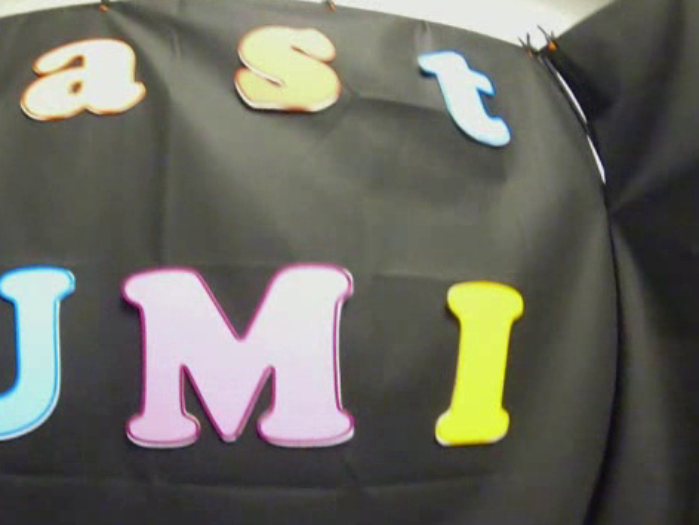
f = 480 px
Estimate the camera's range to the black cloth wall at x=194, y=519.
About 24.5 inches from the camera.
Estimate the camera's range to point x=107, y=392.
About 24.8 inches from the camera.
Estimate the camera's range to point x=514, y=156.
About 38.4 inches from the camera.
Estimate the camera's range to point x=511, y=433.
About 32.6 inches from the camera.
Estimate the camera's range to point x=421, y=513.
About 29.1 inches from the camera.
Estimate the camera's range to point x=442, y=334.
About 32.2 inches from the camera.
